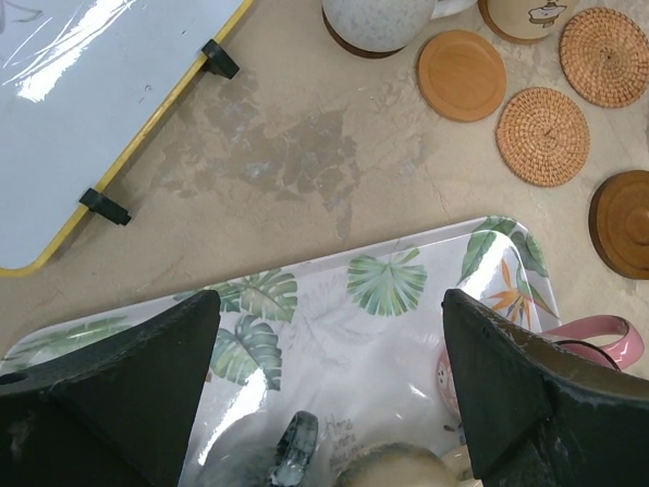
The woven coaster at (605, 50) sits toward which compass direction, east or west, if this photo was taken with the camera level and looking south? west
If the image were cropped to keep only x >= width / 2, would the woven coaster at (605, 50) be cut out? no
